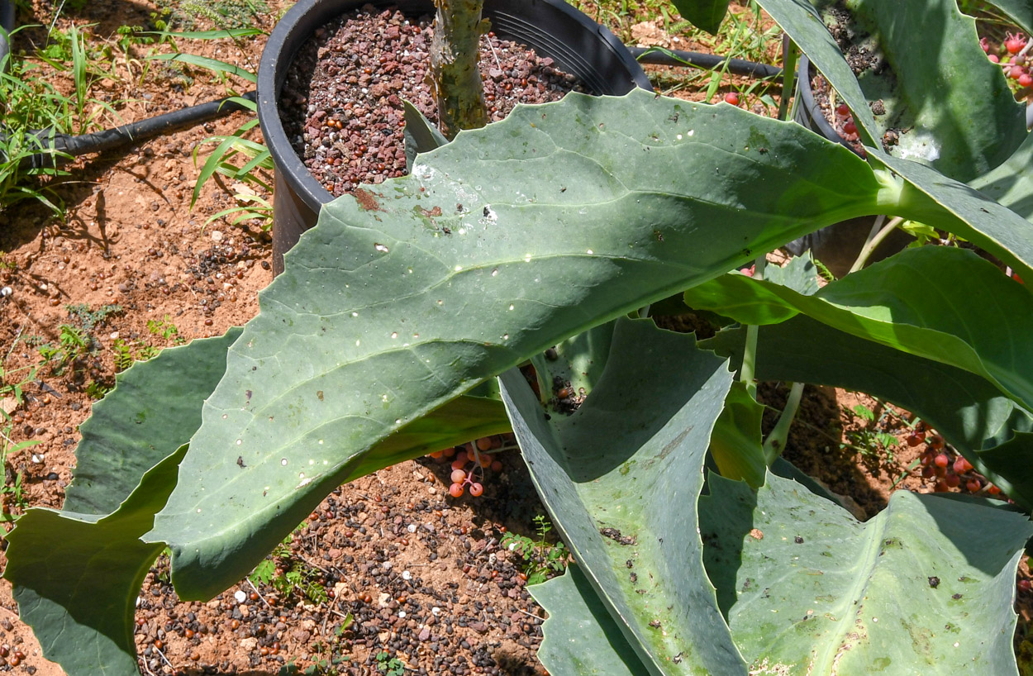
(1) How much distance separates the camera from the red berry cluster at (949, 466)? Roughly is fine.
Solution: Around 110 centimeters.
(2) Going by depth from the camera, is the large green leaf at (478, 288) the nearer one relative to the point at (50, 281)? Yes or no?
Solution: Yes.
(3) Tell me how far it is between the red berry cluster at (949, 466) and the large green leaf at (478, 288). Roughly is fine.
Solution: About 56 centimeters apart.
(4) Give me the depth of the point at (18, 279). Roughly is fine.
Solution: 122 centimeters.
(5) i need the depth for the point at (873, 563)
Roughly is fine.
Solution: That's 82 centimeters.
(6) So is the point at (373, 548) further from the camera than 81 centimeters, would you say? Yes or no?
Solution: Yes.
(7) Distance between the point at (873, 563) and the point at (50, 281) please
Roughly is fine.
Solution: I'd say 83 centimeters.
